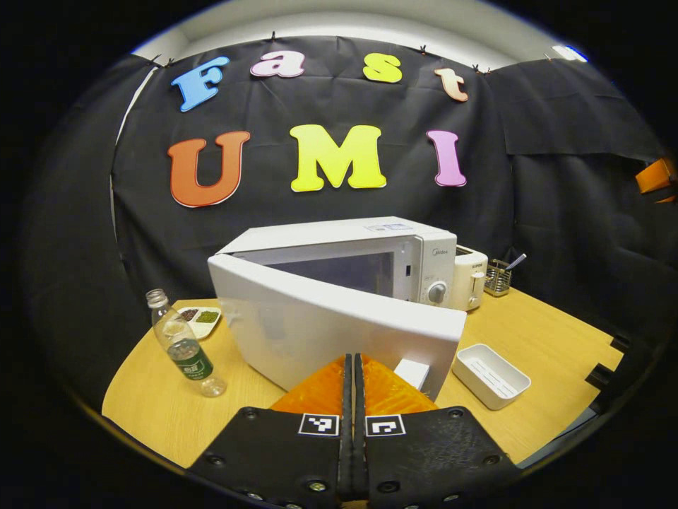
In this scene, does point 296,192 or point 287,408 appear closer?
point 287,408

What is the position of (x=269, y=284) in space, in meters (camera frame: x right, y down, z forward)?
(-0.062, 0.030, 0.191)

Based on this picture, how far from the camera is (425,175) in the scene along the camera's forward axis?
0.793 meters

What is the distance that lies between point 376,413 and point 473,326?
0.474 m

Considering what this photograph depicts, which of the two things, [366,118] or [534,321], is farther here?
[366,118]

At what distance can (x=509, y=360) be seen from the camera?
0.965 feet

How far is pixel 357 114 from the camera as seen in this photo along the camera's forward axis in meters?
0.702

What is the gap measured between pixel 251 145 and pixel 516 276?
131.8 cm

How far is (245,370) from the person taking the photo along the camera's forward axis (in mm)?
343

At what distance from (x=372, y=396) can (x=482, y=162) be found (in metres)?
1.072

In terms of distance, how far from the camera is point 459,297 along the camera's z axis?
470 mm

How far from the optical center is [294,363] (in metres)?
0.217

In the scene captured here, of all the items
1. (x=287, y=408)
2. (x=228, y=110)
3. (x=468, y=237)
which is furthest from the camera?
(x=468, y=237)

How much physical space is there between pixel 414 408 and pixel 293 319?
0.132 meters

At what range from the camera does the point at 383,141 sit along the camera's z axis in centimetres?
74.7

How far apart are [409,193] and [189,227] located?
80.4cm

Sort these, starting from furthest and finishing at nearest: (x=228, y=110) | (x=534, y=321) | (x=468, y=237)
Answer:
(x=468, y=237) > (x=228, y=110) > (x=534, y=321)

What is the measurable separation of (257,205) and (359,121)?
509mm

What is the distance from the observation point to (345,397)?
0.284ft

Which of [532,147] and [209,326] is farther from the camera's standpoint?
[532,147]

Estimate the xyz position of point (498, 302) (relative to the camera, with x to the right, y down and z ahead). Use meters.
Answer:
(0.447, 0.154, 0.510)

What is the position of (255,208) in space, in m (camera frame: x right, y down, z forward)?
(-0.277, -0.171, 0.693)

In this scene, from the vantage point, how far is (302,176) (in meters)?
0.715
